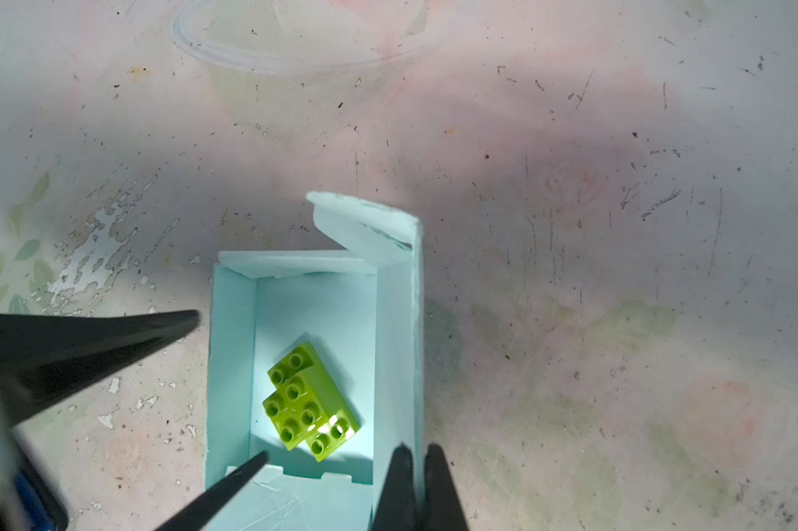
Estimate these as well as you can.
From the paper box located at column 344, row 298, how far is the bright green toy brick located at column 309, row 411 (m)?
0.069 metres
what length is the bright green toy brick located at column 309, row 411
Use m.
0.062 metres
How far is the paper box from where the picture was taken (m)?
0.265 metres
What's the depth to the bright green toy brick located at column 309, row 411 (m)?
0.231 metres
